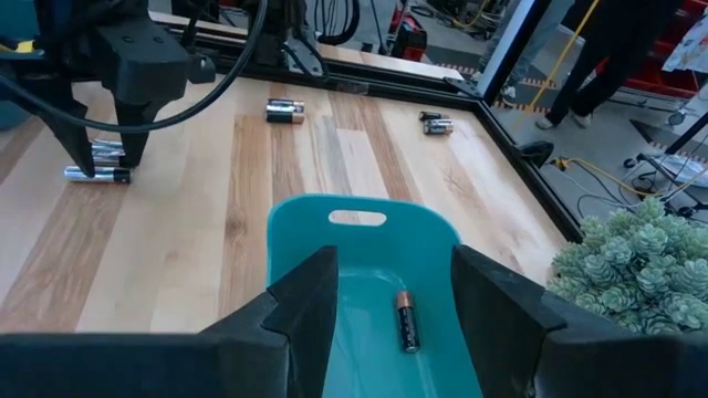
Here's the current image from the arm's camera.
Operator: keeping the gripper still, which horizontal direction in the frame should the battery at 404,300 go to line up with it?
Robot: left
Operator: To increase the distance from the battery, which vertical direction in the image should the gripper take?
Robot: up
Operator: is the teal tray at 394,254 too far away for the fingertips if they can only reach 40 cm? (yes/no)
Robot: no
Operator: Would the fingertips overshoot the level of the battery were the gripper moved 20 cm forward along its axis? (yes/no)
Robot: yes
